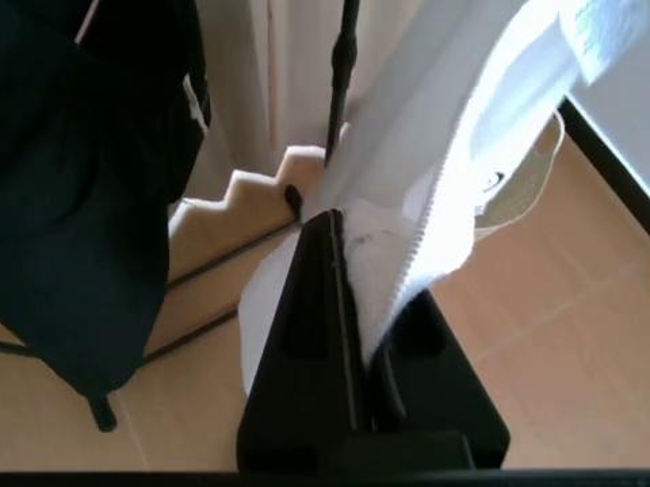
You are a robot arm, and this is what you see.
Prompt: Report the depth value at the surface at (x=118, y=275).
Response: Approximately 44.4cm.

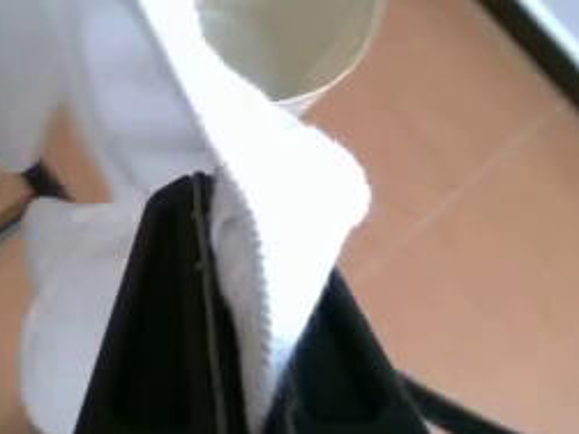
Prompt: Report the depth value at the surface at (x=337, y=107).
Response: Approximately 150.7cm.

